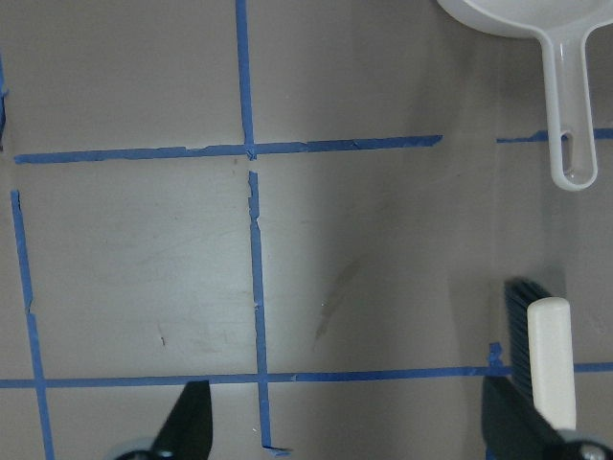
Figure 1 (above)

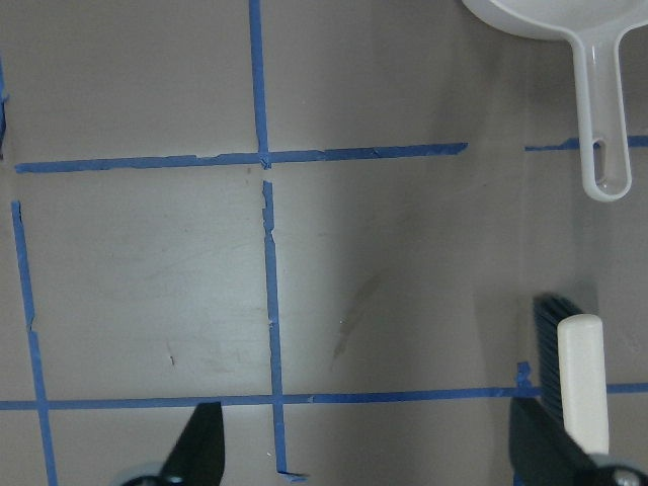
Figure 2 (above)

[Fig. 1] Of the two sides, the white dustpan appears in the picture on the right.
